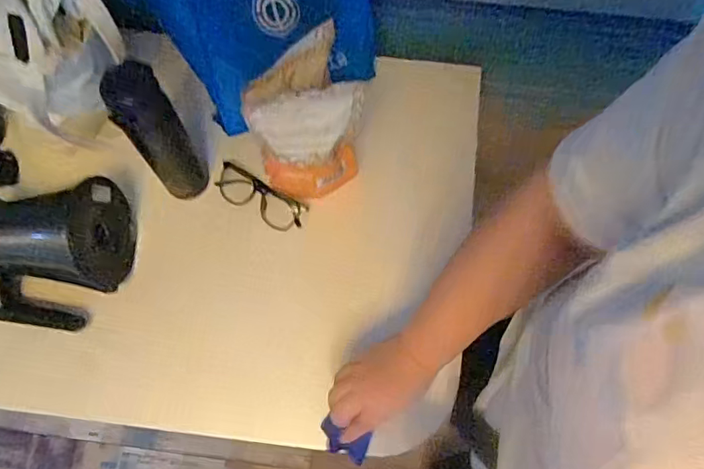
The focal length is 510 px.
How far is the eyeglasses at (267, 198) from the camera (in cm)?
74.1
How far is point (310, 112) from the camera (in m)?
0.600
